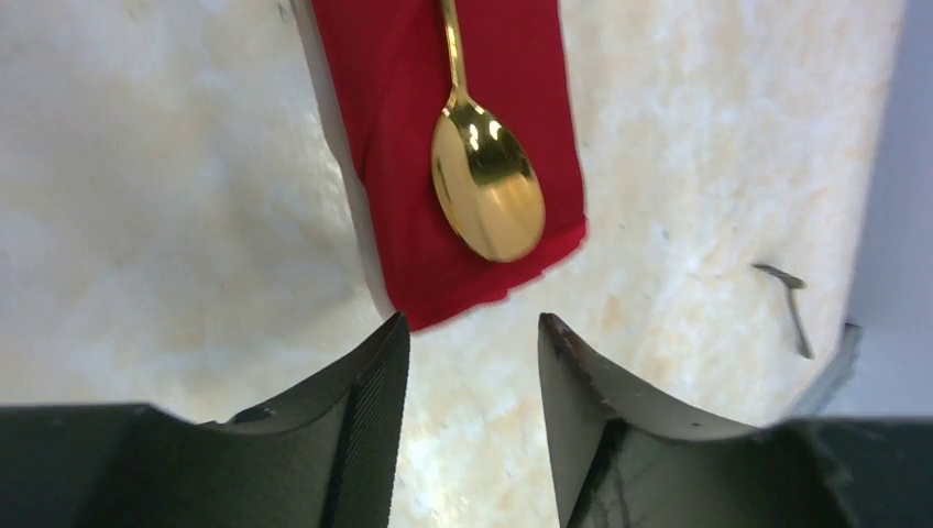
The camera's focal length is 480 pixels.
Would moving the gripper 2 cm in its pointing direction leave it still before the gold spoon at (487, 187)? Return a boolean. -> True
What's the fingertip-to-target distance if the target is the handle at (458, 79)? Round it. -> 8 cm
Which direction, left or right, aligns the end effector with the red cloth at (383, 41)? -> Left
What's the depth of the red cloth in this frame? Round it. -> 13 cm
